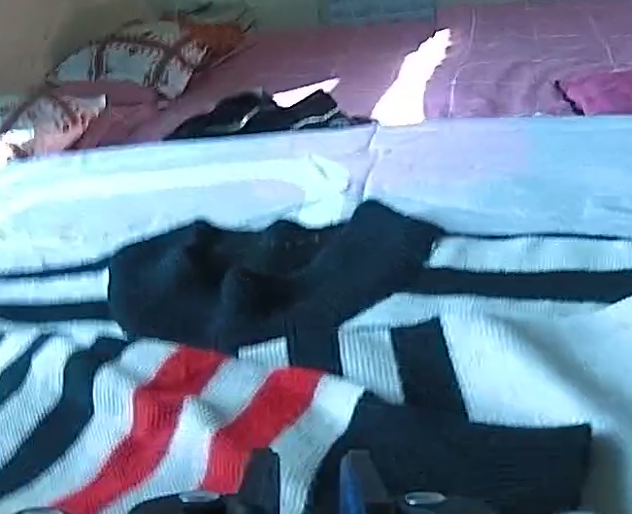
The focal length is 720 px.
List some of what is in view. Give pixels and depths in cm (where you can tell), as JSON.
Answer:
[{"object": "dark garment", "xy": [260, 113]}, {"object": "pink bedspread", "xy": [523, 63], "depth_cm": 131.5}]

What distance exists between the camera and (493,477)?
188mm

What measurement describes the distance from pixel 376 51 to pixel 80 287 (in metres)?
1.563

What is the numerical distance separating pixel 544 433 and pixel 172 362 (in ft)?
0.422

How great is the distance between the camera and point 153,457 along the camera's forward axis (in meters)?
0.220

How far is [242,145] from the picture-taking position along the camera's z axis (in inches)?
19.19

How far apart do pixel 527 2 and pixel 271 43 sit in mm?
741

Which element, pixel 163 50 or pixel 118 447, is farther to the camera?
pixel 163 50

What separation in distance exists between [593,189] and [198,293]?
0.202 meters

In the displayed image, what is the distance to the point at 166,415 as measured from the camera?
0.230 m

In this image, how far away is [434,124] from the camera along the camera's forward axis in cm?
45.7

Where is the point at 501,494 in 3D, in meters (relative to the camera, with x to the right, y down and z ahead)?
(0.049, 0.062, 0.183)

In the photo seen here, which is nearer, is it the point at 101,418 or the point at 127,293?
the point at 101,418

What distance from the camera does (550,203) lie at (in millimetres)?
347

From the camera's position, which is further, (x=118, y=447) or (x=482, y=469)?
(x=118, y=447)

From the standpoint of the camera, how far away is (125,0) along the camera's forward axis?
228.3cm

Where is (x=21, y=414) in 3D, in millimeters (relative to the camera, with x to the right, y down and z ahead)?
(-107, 56, 245)

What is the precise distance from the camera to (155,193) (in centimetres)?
44.6
